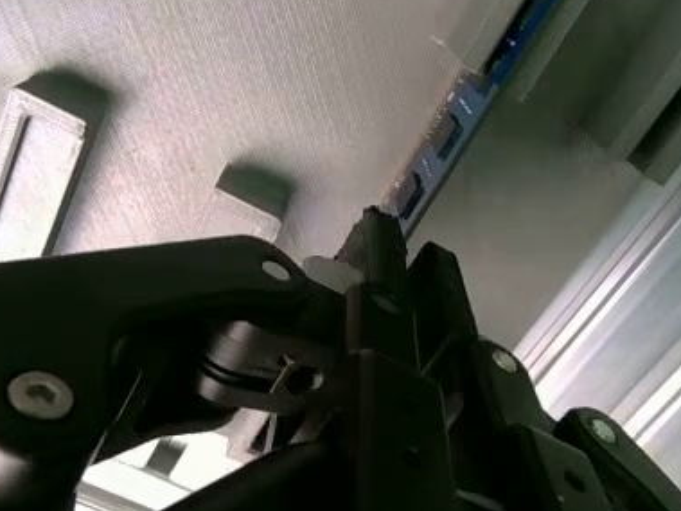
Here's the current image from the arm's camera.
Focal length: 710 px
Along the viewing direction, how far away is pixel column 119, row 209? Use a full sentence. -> Along the camera's viewing axis, pixel column 119, row 209 is 17.6 cm out.
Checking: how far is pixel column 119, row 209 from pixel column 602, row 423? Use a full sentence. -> The distance from pixel column 119, row 209 to pixel column 602, row 423 is 12.1 cm.
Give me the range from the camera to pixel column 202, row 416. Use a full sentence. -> From the viewpoint of this photo, pixel column 202, row 416 is 11.5 cm away.
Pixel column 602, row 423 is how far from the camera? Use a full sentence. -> The camera sees pixel column 602, row 423 at a depth of 12.1 cm.
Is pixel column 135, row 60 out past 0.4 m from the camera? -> No
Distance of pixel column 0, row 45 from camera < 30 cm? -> Yes
